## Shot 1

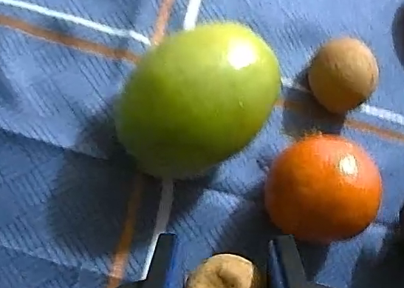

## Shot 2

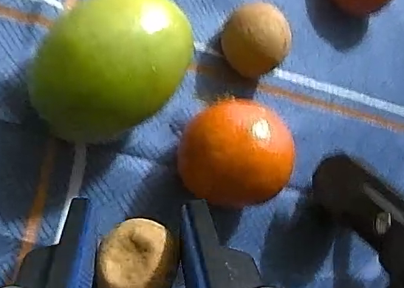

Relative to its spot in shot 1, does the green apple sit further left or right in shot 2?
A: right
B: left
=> B: left
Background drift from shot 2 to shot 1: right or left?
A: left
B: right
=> B: right
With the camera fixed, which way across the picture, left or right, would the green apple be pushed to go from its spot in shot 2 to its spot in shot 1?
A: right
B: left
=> A: right
